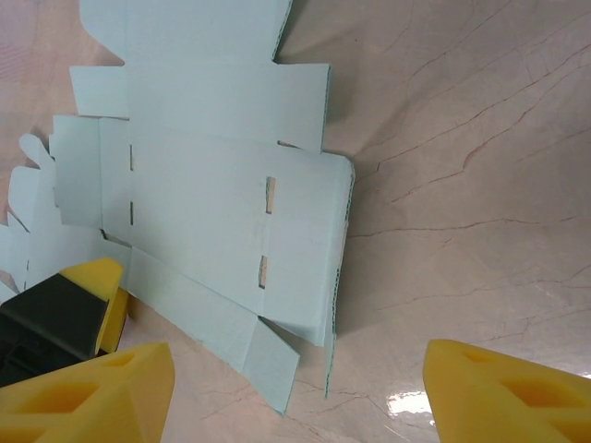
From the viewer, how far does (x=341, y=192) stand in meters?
0.170

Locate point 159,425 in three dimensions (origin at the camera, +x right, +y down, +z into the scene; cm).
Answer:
(-3.2, 4.9, 8.6)

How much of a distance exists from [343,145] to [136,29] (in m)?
0.188

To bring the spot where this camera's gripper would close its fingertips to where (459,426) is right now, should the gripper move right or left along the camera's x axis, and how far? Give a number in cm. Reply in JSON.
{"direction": "right", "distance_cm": 3.3}

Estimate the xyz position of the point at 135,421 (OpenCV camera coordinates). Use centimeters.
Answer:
(-3.2, 4.1, 7.4)

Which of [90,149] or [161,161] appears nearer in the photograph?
[161,161]

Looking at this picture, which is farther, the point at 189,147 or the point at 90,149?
the point at 90,149

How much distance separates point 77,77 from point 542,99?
0.348m

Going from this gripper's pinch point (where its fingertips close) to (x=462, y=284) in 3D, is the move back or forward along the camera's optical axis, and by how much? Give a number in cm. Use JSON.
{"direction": "forward", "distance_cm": 4.9}

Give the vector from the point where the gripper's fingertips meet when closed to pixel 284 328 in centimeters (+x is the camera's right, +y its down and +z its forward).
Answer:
(-0.5, 2.5, 11.3)

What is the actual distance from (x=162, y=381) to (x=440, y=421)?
0.067 metres

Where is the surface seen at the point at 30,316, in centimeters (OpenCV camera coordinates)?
(-15.4, 5.5, 21.2)

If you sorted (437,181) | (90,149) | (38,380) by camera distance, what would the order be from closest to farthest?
(38,380), (437,181), (90,149)

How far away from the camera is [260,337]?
22.1 cm

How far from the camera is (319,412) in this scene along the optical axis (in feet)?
0.657

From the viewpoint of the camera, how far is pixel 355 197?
16.6cm

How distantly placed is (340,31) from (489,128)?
3.01 inches

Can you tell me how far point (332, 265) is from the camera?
7.06 inches

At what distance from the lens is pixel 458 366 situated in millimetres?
74

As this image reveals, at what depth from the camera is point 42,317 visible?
0.702ft

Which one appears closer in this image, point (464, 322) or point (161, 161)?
point (464, 322)

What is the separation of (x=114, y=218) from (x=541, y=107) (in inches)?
12.15

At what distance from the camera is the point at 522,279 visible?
5.08 inches

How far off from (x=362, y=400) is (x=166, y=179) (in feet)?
0.618

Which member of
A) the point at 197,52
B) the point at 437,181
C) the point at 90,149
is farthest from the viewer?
the point at 90,149

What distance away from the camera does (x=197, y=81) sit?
22.1 cm

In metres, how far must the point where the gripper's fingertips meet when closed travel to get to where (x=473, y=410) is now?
0.041
